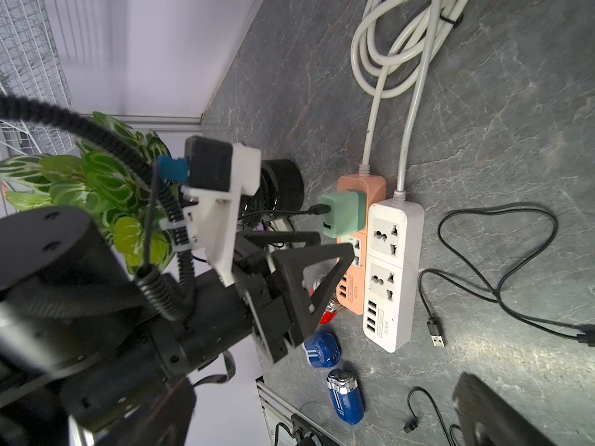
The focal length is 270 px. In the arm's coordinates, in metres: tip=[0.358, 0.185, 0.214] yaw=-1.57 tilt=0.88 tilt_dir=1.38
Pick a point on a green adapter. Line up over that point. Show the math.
Green adapter: pixel (345, 218)
Going straight down, the gripper lands at: (518, 250)
Gap right in the picture ≈ -0.137 m
Gap up in the picture ≈ 0.007 m
Picture right, in the arm's axes = (cos(yaw), sin(yaw)) = (cos(-1.57), sin(-1.57)) = (0.001, -1.000)
Picture up, in the arm's axes = (-sin(yaw), cos(yaw)) = (1.000, 0.001)
Move = gap right × picture right + gap up × picture up = -0.137 × (0.001, -1.000) + 0.007 × (1.000, 0.001) = (0.007, 0.137) m
Goal = tip + move = (0.358, 0.185) + (0.007, 0.137) = (0.365, 0.322) m
Length of the move = √(0.007² + 0.137²) = 0.137 m
Already lined up (within 0.02 m)? 0.137 ≥ 0.02, so no
